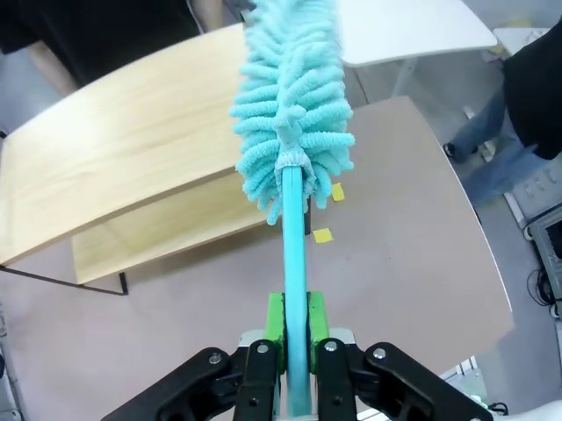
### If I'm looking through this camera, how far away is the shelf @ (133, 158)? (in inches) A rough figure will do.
approx. 12 inches

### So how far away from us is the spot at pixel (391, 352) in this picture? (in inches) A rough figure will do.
approx. 4 inches

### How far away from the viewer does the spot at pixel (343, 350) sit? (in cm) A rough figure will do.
approx. 10 centimeters

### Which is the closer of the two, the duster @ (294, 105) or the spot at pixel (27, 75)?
the duster @ (294, 105)

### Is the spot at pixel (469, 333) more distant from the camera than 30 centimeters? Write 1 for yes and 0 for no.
1

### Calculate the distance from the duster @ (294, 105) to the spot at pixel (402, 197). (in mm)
approx. 533 millimeters

